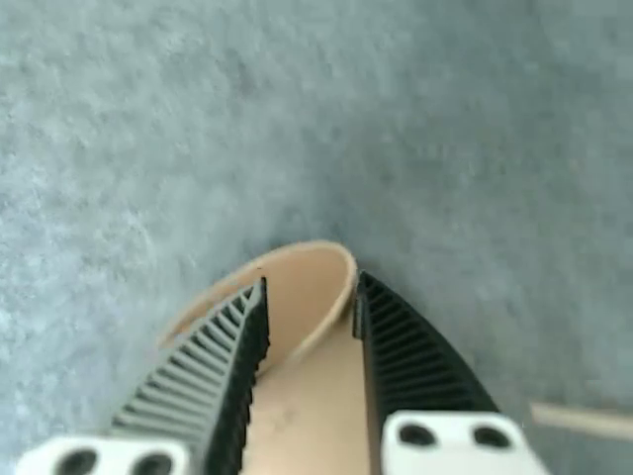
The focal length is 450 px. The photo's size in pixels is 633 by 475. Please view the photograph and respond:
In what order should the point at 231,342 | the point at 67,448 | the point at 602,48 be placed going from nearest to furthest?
the point at 67,448
the point at 231,342
the point at 602,48

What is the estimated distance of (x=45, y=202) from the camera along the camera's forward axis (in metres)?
0.194

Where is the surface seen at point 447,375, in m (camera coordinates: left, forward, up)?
(-0.027, 0.092, -0.028)

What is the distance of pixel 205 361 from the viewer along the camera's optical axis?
9.6 centimetres

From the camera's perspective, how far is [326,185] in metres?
0.189

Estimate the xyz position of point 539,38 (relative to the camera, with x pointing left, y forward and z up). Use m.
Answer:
(-0.085, 0.171, 0.077)

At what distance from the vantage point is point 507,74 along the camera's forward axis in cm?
17.5

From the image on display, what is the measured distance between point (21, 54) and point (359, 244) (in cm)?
16.4

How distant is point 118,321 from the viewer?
203 millimetres

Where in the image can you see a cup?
(297, 397)

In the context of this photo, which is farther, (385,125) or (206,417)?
(385,125)

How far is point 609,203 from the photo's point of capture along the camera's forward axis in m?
0.182

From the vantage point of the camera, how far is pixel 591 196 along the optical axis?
0.182 metres

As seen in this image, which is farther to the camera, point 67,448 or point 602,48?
point 602,48

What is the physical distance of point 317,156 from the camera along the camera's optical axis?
0.615 feet

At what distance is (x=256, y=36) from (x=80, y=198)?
0.101 meters

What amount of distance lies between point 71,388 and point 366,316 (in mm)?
165
